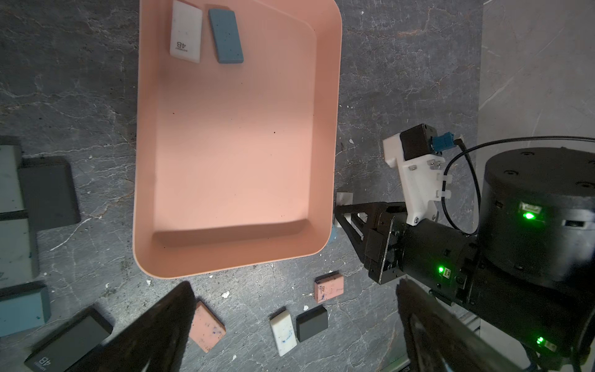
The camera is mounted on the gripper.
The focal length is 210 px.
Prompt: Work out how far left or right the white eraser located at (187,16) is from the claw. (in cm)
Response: About 10.0 cm left, I think.

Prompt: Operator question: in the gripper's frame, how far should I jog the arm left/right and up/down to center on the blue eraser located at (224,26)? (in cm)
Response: To line the gripper up with the blue eraser located at (224,26) in its own frame, it should move 7.1 cm left and 12.0 cm up.

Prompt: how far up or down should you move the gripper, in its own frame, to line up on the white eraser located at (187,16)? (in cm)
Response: The TCP, moving up or down in the gripper frame to center on the white eraser located at (187,16), needs to go 12.6 cm up.

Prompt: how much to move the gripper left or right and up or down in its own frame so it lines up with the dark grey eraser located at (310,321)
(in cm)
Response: It's 1.9 cm right and 19.1 cm down in the gripper's frame.

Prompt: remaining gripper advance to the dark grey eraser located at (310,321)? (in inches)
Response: Roughly 4.0 in ahead of the tips.

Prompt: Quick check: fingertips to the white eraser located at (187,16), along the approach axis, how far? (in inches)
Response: Approximately 6.7 in.

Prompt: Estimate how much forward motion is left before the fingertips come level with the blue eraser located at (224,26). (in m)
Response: Around 0.182 m forward.

